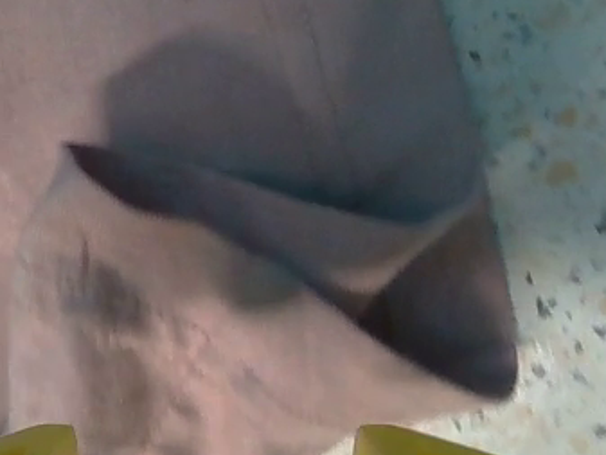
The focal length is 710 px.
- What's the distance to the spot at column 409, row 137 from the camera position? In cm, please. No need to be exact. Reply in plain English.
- From the viewpoint of this photo, the spot at column 409, row 137 is 12 cm away.
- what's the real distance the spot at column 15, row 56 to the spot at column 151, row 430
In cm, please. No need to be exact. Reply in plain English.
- Between the spot at column 15, row 56 and the spot at column 151, row 430, the distance is 7 cm.
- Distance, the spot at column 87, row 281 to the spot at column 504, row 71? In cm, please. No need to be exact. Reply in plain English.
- The distance of the spot at column 87, row 281 from the spot at column 504, row 71 is about 7 cm.
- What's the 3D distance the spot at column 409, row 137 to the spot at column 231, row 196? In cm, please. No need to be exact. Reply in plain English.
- The distance separating the spot at column 409, row 137 and the spot at column 231, row 196 is roughly 3 cm.
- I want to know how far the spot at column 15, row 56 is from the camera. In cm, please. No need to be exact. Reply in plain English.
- The distance from the camera to the spot at column 15, row 56 is 13 cm.
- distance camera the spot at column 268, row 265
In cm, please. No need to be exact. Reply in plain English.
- The estimated depth of the spot at column 268, row 265 from the camera is 11 cm.
